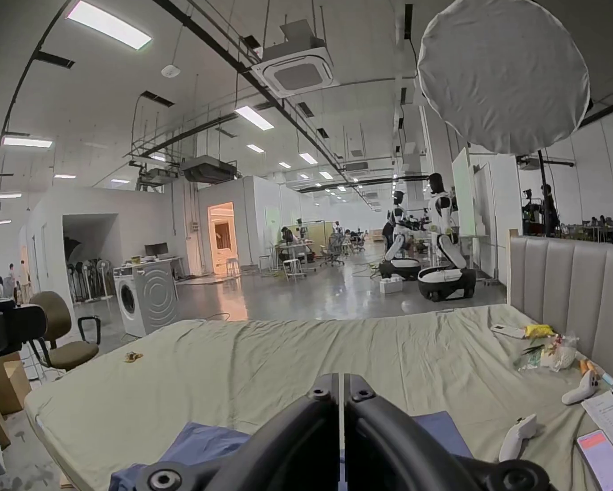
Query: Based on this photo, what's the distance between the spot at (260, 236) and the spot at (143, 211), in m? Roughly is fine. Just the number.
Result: 4.0
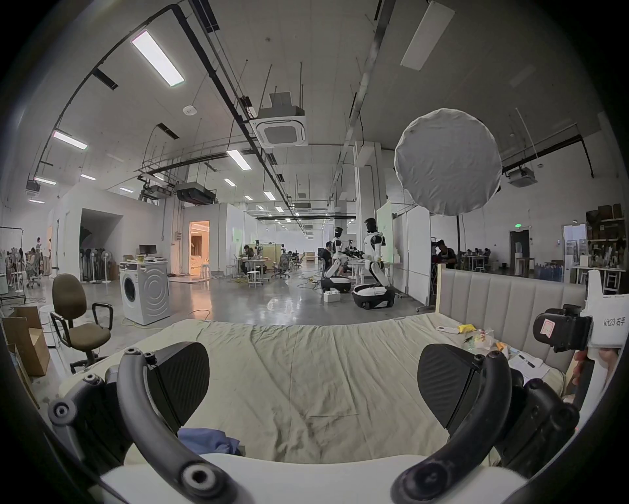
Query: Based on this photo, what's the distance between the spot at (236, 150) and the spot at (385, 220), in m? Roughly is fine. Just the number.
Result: 4.0
